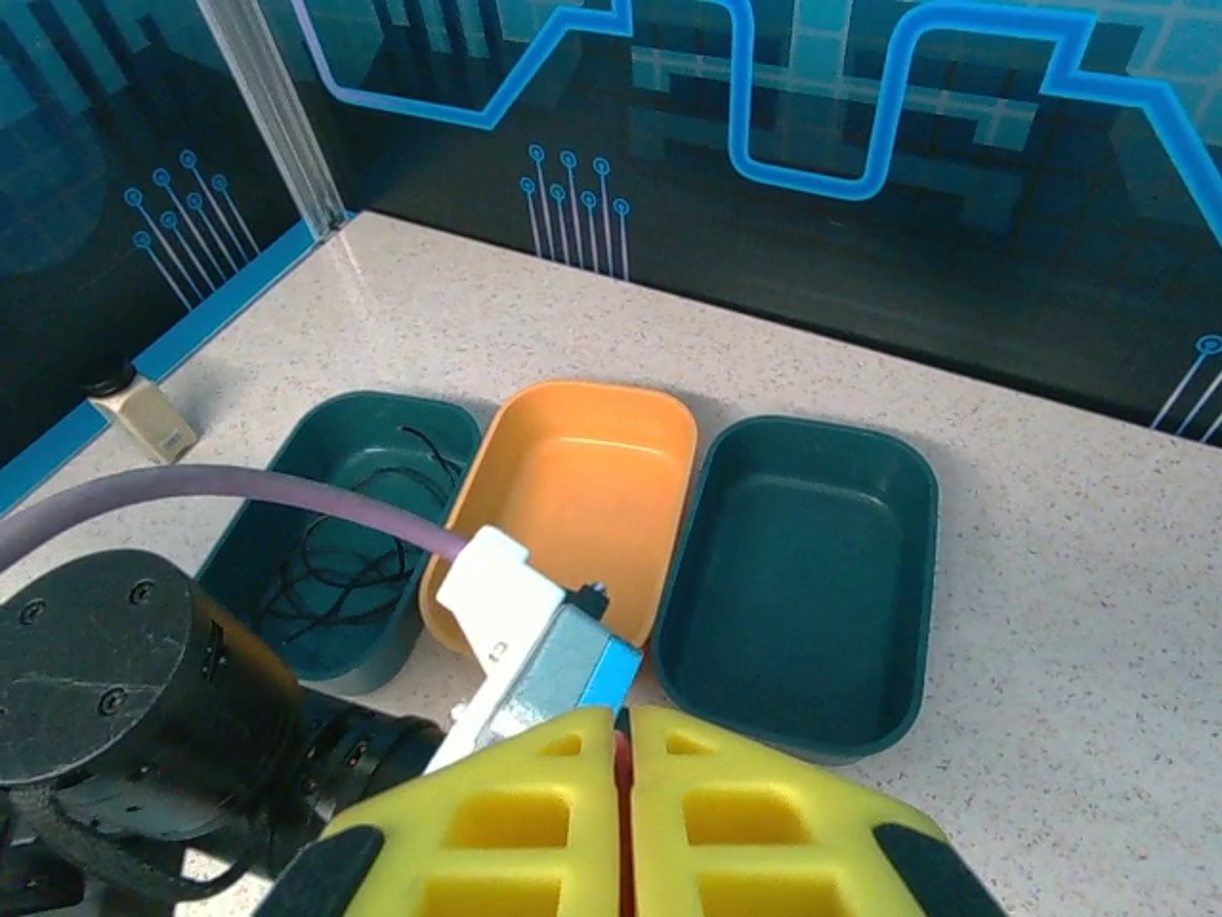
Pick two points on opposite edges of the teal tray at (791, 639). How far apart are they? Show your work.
Actual size ≈ 16.5 cm
Opposite edges: (676, 552), (929, 617)
Apparent size = √((929 - 676)² + (617 - 552)²) = 261 px
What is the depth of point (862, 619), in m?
0.531
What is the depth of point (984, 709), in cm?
49.0
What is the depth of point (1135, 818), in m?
0.443
